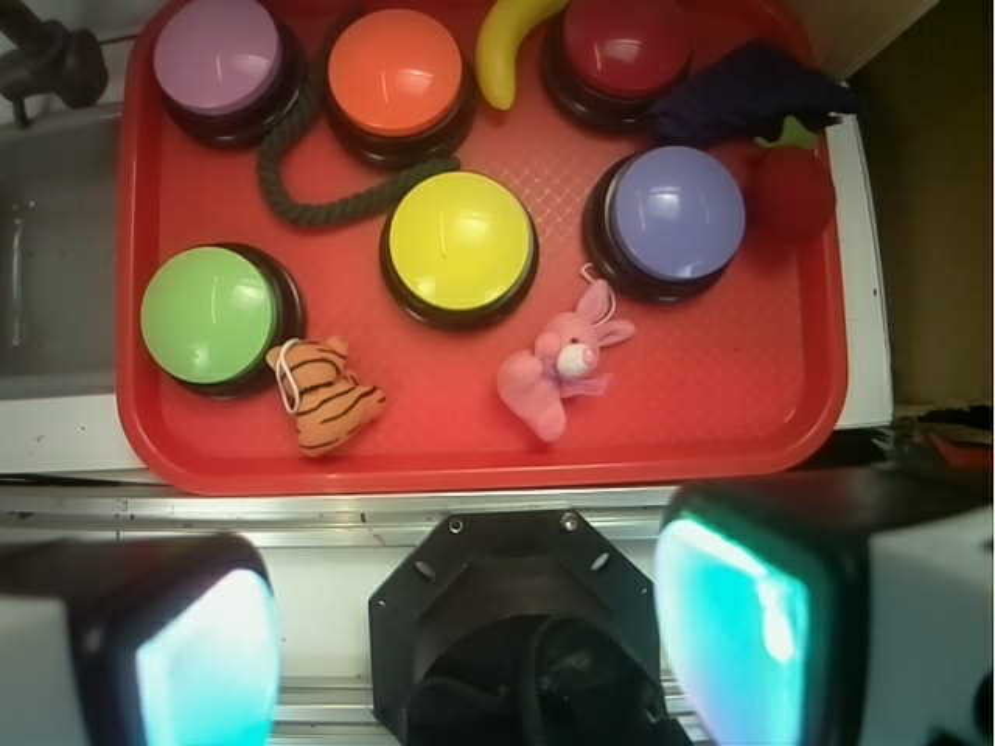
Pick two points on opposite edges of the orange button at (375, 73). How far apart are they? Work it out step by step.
Physical size: about 7.0 cm
Endpoints: (328, 73), (462, 73)
Apparent size = 462 - 328 = 134 px
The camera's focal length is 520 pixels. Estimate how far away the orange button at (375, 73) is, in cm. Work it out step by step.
Distance = focal length * physical size / apparent size = 520 * 7.0 / 134 = 27.2 cm
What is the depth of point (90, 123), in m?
0.32
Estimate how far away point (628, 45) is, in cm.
27.0
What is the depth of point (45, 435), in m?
0.28
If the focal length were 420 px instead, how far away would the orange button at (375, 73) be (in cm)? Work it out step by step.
Distance = focal length * physical size / apparent size = 420 * 7.0 / 134 = 21.9 cm
